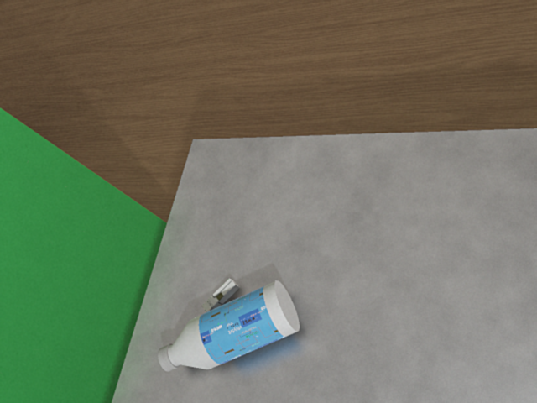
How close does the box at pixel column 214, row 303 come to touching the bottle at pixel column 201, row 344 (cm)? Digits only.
1.3
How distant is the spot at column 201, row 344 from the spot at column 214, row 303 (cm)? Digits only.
7.6
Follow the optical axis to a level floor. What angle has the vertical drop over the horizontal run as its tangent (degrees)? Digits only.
55
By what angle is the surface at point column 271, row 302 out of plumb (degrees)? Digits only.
88
